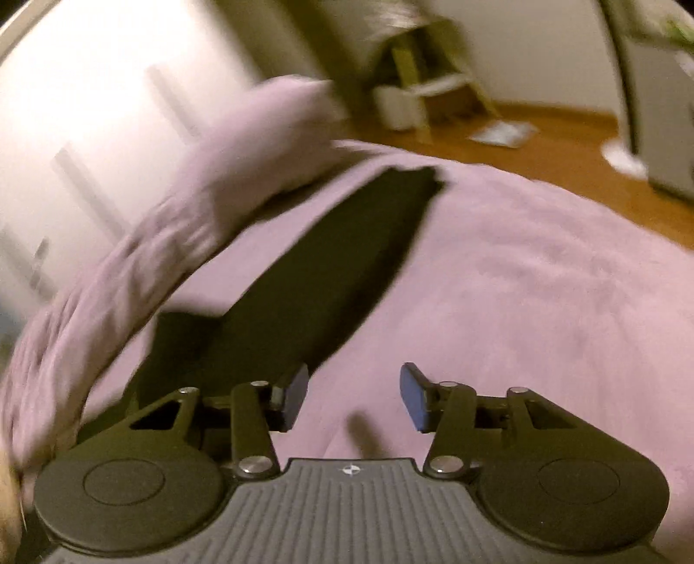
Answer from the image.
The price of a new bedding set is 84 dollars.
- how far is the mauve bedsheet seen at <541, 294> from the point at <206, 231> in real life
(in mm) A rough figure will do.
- About 535 millimeters.
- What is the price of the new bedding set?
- The new bedding set costs 84 dollars.
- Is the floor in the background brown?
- Yes, it is brown
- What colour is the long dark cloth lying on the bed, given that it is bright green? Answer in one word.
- Black
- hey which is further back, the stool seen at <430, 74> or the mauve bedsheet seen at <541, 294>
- The stool, by depth.
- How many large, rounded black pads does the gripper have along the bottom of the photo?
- Two pads
